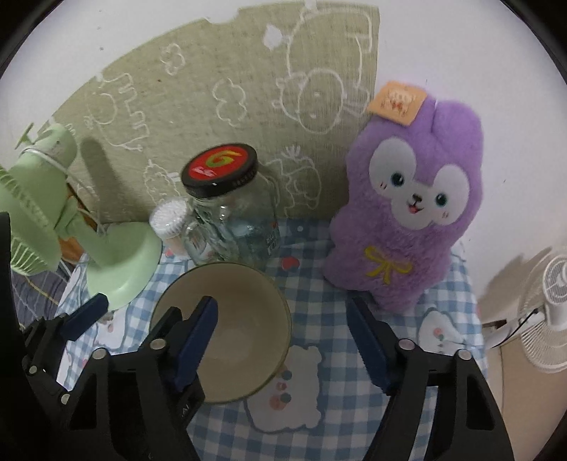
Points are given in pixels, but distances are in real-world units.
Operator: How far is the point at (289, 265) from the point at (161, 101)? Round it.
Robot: 0.25 meters
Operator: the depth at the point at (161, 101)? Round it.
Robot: 0.18 meters
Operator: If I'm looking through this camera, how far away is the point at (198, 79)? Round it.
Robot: 0.16 meters
